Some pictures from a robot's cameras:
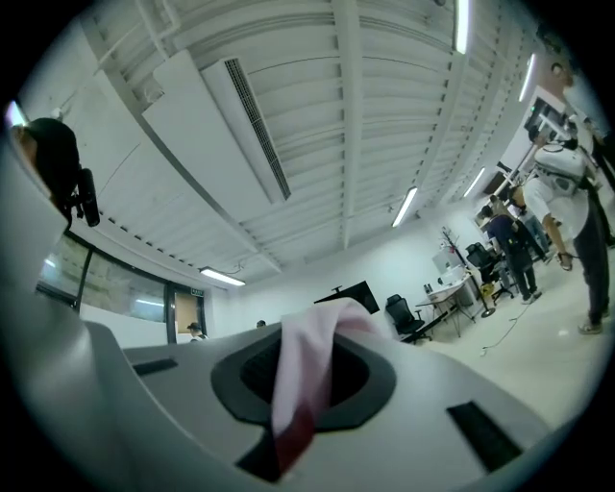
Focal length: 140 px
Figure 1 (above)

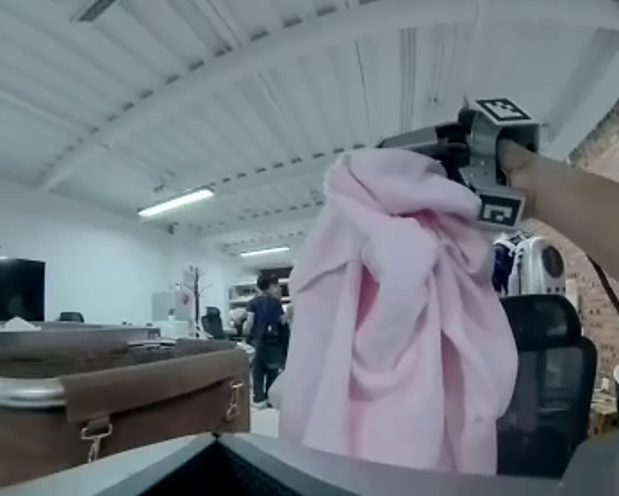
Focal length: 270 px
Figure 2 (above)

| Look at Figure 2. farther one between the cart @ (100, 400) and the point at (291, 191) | the point at (291, 191) |
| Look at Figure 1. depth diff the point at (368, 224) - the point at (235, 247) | 84cm |
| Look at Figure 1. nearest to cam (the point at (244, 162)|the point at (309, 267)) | the point at (244, 162) |
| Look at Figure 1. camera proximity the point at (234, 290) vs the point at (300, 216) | the point at (300, 216) |
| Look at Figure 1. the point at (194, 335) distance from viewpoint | 184cm |
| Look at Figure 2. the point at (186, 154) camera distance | 281cm |
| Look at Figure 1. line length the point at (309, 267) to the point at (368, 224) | 183cm |
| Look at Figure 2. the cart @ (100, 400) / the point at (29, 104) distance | 274cm |
